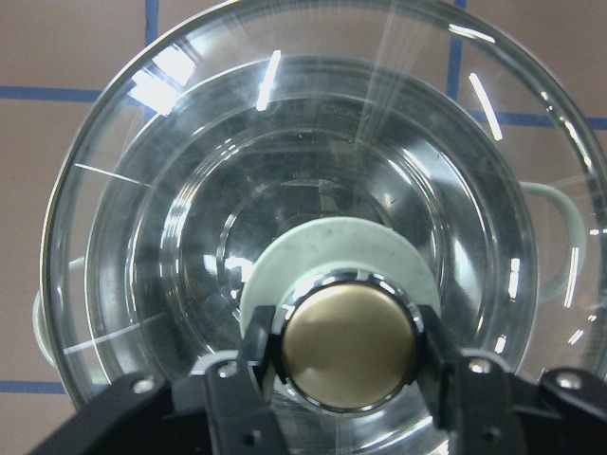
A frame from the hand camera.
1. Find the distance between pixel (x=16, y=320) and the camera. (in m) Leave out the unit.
0.357
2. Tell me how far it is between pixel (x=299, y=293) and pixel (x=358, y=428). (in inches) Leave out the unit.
3.8
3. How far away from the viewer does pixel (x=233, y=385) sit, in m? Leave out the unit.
0.104
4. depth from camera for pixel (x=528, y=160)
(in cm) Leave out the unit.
36.5
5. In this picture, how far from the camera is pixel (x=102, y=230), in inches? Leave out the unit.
8.0
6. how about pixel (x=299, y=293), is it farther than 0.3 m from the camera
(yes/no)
no
